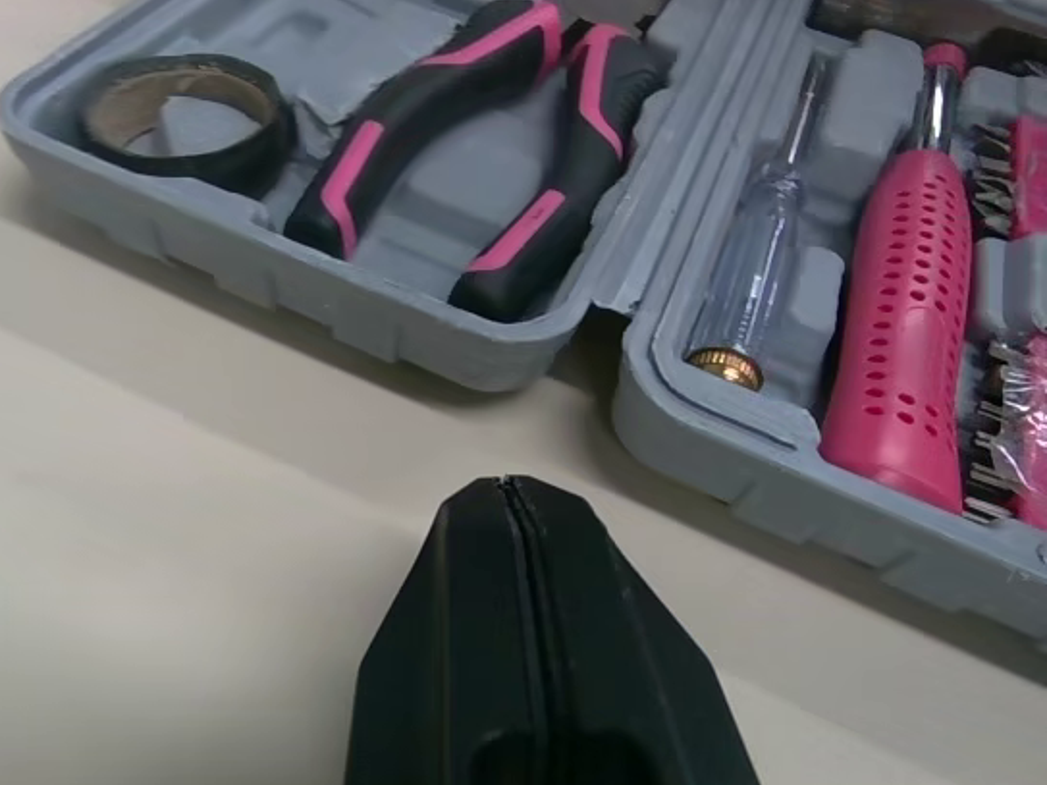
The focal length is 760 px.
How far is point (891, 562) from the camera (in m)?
0.115
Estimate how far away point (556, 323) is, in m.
0.123
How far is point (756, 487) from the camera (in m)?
0.117
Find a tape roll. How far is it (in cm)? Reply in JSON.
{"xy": [191, 157], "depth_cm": 14.2}
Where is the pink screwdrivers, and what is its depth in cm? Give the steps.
Position in the image: (901, 296)
Edge pixels: (853, 274), (969, 279)
Span in pixels = sqrt((969 - 853)^2 + (279 - 274)^2) = 116 px
True span: about 2.1 cm
Depth = focal length * true span / span in pixels = 760 * 2.1 / 116 = 13.8 cm
